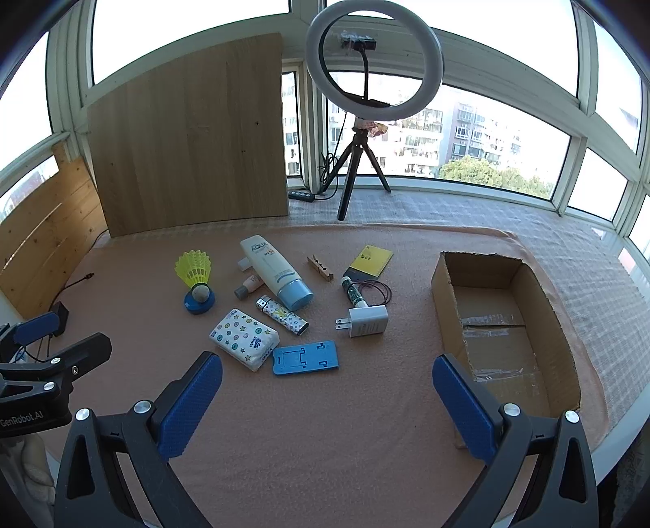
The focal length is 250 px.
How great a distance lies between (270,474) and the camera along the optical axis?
0.197 m

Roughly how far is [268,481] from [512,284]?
17.94 inches

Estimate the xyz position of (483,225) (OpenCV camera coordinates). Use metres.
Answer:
(0.382, -0.138, 0.512)

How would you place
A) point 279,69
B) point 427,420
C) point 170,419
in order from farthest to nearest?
point 279,69, point 427,420, point 170,419

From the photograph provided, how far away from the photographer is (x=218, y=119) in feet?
1.302

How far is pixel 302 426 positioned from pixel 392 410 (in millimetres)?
100

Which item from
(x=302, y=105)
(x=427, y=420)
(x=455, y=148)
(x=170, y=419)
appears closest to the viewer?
(x=170, y=419)

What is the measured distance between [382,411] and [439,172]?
0.653m

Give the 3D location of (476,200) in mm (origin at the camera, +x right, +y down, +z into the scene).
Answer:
(434, -235, 603)

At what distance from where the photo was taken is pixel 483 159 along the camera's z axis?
0.578 m

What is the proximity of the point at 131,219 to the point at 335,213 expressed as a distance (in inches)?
21.31

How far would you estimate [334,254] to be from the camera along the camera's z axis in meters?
0.430

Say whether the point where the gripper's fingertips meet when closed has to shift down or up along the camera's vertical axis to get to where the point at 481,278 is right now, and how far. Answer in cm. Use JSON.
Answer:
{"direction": "up", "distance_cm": 4.2}

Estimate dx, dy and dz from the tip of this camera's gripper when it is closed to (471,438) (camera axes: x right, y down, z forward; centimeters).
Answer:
(4.9, 1.7, -6.6)

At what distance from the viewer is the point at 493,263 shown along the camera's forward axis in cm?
33.3

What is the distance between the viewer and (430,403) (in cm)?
24.7

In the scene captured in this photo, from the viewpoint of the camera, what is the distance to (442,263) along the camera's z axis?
1.043 feet

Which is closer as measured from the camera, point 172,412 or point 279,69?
point 172,412

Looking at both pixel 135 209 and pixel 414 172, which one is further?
pixel 414 172

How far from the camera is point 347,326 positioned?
0.312m

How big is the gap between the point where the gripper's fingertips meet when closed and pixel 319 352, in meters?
0.172

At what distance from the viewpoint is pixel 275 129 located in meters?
0.421

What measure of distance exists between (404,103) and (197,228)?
1.659ft

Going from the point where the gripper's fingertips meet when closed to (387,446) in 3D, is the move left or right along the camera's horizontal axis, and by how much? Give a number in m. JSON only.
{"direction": "right", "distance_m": 0.063}

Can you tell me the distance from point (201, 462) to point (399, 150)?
0.756m

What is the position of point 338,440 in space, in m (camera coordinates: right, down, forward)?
(0.012, 0.166, 0.225)

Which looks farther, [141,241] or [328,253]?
[141,241]
